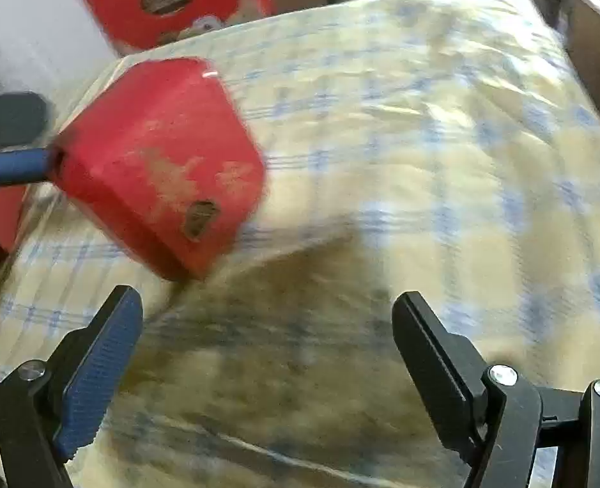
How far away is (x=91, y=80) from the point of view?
390 millimetres

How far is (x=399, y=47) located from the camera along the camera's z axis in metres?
0.223

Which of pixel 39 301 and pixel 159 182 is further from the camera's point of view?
pixel 39 301

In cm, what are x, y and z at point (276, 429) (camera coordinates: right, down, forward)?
(-0.7, 6.5, 12.7)

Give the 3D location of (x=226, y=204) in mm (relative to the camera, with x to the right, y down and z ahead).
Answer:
(-32, -17, 171)

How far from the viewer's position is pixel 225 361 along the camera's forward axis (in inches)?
5.81

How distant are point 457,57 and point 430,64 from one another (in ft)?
0.057

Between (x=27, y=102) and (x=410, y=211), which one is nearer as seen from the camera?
(x=27, y=102)

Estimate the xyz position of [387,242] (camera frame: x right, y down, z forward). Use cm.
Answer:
(3.5, 0.0, 15.4)

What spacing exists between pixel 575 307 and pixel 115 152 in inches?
6.67

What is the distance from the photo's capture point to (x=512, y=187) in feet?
0.477

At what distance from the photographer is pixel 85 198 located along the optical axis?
12.9 centimetres

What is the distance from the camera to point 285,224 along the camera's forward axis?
0.176m

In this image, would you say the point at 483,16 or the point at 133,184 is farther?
the point at 483,16

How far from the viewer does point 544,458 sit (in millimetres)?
89

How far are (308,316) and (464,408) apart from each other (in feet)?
0.271

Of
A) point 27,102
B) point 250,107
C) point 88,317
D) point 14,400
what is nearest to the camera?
point 14,400

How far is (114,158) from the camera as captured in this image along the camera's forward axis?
0.411 ft

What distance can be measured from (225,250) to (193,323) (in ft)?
0.123

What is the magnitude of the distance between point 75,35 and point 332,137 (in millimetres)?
592

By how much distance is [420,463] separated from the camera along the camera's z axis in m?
0.105

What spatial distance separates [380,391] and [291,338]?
1.56 inches

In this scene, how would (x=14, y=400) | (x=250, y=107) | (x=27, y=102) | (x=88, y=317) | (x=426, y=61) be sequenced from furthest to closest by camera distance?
(x=250, y=107) → (x=426, y=61) → (x=88, y=317) → (x=27, y=102) → (x=14, y=400)
